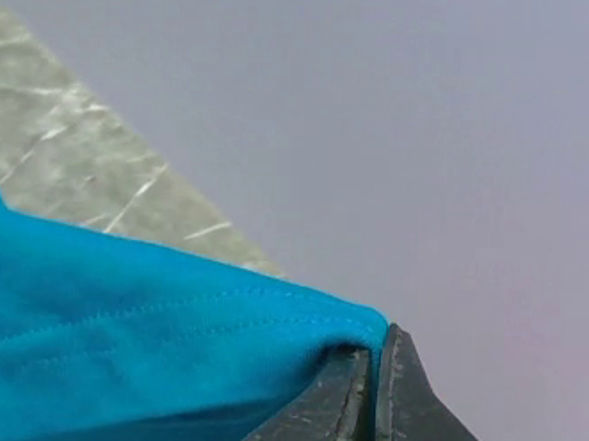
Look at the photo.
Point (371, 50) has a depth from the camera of 60.7 cm.
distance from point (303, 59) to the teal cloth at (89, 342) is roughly 53.2 cm
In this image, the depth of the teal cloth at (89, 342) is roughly 14.3 cm.
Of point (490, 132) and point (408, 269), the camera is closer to point (490, 132).
